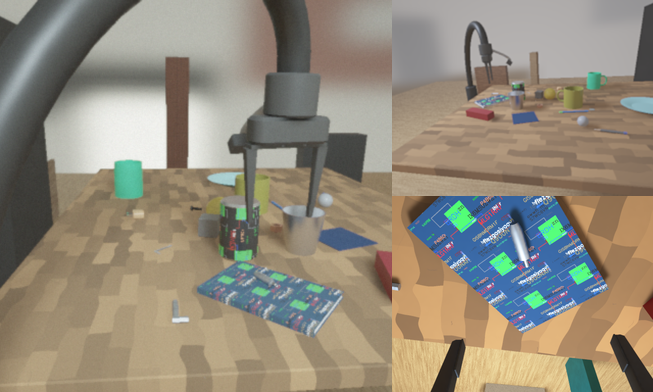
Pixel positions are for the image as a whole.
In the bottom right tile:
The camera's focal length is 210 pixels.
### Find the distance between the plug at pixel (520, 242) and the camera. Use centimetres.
19.7

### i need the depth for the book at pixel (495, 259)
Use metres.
0.221

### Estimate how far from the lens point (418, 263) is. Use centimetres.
23.3

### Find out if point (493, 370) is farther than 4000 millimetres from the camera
no

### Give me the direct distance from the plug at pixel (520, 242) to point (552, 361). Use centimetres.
159.4

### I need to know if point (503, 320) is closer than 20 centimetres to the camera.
no

